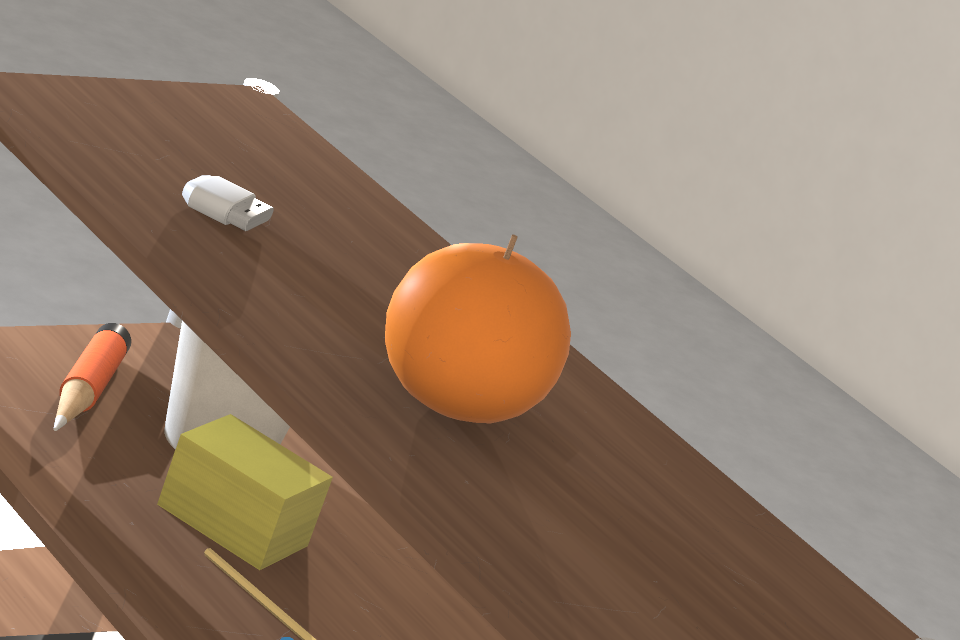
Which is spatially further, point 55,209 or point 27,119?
point 55,209

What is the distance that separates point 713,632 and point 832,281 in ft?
11.42

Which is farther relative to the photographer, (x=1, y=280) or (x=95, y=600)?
(x=1, y=280)

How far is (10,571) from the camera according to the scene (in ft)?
4.43

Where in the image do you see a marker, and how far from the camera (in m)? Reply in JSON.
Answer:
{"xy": [92, 372], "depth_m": 1.230}

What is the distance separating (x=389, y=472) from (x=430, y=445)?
1.45 inches

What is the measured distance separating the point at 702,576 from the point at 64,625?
1.511ft

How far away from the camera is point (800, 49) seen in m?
4.41

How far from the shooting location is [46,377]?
4.100ft

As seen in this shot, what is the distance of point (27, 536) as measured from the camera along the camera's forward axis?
1405 mm

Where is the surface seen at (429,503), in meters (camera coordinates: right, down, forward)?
(-0.019, 0.070, 0.957)

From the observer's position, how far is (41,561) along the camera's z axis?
1.37m

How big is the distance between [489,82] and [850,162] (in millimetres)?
917

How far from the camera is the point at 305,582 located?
1158 millimetres

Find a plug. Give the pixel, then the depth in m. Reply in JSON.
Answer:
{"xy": [226, 202], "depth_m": 1.123}

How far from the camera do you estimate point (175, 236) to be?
3.601ft

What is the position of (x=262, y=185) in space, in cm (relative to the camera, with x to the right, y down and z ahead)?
(-10.2, -6.3, 118.4)

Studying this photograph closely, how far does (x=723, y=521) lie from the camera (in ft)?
3.38

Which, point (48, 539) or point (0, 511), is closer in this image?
point (48, 539)
